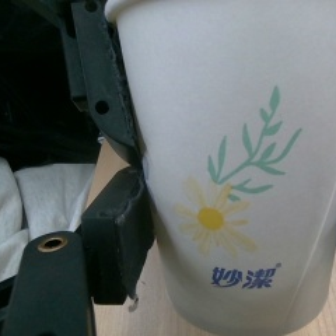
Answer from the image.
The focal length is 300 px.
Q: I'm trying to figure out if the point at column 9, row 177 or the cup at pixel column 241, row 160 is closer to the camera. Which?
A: cup at pixel column 241, row 160
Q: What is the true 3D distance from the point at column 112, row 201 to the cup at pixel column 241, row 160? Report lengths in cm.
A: 3.3
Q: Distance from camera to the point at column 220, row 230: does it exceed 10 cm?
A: Nope.
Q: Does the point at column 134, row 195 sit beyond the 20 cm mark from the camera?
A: Nope.
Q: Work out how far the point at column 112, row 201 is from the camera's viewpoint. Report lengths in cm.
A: 7.6
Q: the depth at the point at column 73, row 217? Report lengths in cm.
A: 30.3
